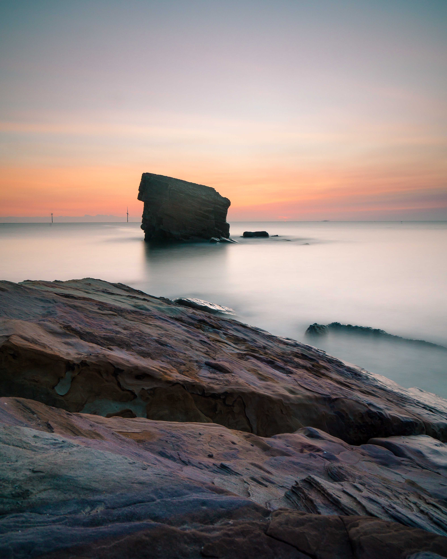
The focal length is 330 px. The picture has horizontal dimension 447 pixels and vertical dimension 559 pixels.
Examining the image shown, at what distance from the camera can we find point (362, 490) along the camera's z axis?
2.23m

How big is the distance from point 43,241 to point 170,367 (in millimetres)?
59323

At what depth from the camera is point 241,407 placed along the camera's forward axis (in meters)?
3.51

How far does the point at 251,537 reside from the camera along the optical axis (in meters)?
1.50

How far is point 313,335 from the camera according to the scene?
9.23m

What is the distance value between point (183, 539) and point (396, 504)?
60.5 inches

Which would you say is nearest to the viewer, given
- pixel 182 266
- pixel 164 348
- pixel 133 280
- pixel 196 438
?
pixel 196 438

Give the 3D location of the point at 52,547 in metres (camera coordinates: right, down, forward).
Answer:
(-0.66, 1.04, 1.26)

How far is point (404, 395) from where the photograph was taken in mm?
5398

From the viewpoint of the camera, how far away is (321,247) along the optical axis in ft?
161

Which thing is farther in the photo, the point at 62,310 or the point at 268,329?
the point at 268,329

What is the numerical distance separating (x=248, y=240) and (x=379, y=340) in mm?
53916

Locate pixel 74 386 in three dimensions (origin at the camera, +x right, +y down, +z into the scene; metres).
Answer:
(-1.40, 1.01, 3.06)

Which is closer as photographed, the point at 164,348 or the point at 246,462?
the point at 246,462

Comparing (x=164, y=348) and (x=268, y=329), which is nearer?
(x=164, y=348)

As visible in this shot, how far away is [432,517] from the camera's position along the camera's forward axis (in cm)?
204

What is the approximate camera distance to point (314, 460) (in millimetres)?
2721

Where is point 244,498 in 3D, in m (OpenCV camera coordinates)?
(0.11, 1.21, 1.80)

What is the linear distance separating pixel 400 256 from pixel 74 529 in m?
37.5

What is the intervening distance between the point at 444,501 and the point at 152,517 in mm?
2259

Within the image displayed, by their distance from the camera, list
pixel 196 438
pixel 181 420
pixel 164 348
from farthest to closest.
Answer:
pixel 164 348 > pixel 181 420 > pixel 196 438

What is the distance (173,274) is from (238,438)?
1854cm

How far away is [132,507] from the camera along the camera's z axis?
1535 millimetres
